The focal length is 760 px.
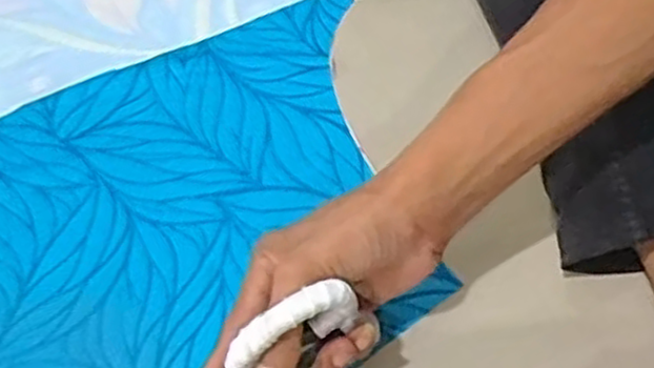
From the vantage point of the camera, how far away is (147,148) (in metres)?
0.521

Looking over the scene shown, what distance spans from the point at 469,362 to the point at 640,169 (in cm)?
14.6

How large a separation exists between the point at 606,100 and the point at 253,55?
0.268 meters

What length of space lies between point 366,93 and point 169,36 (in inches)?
6.06

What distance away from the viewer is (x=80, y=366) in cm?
44.6

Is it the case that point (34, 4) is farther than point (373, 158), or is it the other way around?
point (34, 4)

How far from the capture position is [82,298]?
46.9cm

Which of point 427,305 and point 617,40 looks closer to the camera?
point 617,40

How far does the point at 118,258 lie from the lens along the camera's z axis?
1.567ft

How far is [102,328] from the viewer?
18.02 inches

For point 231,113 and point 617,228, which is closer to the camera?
point 617,228

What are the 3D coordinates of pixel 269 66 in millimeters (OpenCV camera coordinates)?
(-40, -82, 548)

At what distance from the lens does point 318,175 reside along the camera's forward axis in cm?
49.7

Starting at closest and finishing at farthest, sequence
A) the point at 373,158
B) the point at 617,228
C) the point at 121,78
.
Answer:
the point at 617,228 < the point at 373,158 < the point at 121,78

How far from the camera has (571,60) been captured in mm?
361

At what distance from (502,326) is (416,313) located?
0.164 feet

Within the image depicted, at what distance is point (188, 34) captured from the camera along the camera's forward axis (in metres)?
0.572

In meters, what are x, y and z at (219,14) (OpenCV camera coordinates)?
(-0.079, -0.125, 0.579)

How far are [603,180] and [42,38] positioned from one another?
1.336 ft

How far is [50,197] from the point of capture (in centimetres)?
50.6

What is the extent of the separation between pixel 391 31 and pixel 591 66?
0.724 feet

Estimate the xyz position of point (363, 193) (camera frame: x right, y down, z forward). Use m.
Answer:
(0.018, 0.005, 0.376)

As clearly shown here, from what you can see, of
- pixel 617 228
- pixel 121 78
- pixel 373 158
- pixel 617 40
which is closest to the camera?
pixel 617 40
